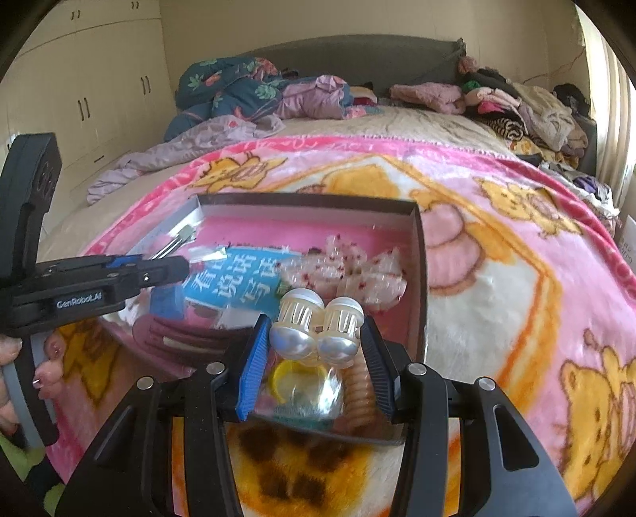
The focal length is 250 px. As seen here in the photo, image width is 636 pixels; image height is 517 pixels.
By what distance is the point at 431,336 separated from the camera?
0.534 feet

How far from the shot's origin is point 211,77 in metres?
0.97

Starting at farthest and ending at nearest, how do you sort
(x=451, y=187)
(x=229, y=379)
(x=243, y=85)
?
(x=243, y=85), (x=451, y=187), (x=229, y=379)

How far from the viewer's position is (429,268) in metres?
0.22

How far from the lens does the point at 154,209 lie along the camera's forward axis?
40.0 cm

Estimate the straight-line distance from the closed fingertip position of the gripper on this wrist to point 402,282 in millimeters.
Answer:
58

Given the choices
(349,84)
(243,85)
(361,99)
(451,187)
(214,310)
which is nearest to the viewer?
(214,310)

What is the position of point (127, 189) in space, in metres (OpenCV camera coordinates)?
(-0.686, -0.260, 0.666)

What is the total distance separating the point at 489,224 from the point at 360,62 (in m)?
1.82

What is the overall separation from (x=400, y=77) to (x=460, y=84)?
451mm

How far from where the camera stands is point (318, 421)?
0.11 m

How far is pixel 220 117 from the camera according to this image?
0.84 meters

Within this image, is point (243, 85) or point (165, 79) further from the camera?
point (165, 79)

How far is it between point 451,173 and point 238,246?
1.302 feet

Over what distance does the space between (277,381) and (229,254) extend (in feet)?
0.53

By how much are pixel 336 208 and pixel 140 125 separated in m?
2.68

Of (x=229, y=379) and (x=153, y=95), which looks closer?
(x=229, y=379)

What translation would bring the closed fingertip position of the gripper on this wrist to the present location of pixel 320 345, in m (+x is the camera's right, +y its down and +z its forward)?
(0.001, 0.000, -0.026)

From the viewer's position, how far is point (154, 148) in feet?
2.73

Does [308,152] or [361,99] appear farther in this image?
[361,99]

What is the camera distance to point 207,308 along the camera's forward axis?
202mm

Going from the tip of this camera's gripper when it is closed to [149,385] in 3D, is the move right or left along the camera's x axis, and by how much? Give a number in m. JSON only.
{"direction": "left", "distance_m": 0.055}

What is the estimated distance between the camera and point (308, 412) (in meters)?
0.12

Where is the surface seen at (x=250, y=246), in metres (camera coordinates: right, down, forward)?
(-0.072, -0.016, 0.264)

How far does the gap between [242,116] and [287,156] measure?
745mm

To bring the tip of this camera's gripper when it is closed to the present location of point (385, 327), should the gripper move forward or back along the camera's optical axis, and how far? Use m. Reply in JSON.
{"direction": "forward", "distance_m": 0.040}

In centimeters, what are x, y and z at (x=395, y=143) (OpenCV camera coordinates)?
(20.0, -29.5, 54.0)
